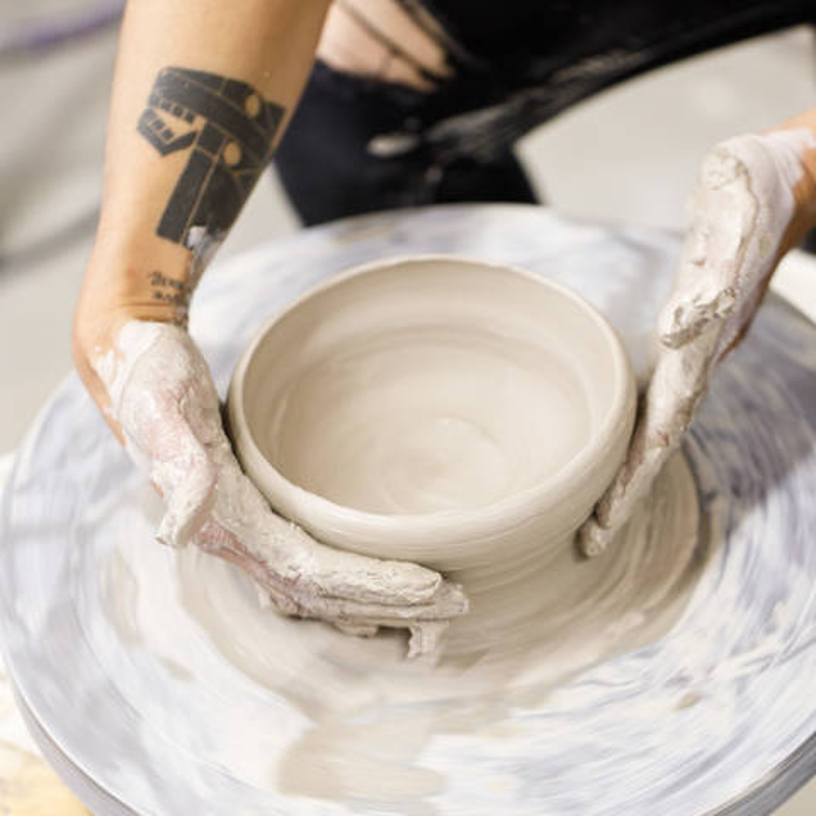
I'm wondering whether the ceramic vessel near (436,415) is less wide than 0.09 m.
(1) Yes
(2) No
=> (2) No
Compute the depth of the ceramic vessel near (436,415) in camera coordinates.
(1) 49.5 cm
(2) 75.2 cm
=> (2) 75.2 cm
